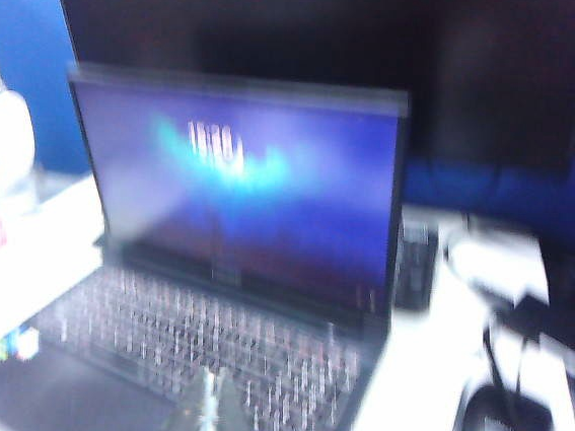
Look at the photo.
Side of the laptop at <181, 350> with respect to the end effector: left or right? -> left
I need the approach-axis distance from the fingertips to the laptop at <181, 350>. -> around 0.24 metres
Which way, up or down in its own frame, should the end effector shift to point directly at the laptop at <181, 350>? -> down
